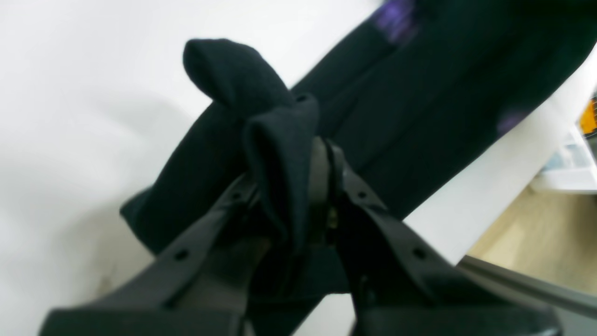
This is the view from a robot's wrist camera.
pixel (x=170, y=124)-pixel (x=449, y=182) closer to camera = pixel (x=170, y=124)
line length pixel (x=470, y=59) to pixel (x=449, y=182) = 10.7 cm
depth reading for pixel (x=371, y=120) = 19.2 cm
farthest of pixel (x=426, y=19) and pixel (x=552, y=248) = pixel (x=552, y=248)
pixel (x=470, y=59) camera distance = 21.1 cm
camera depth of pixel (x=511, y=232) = 118.8 cm
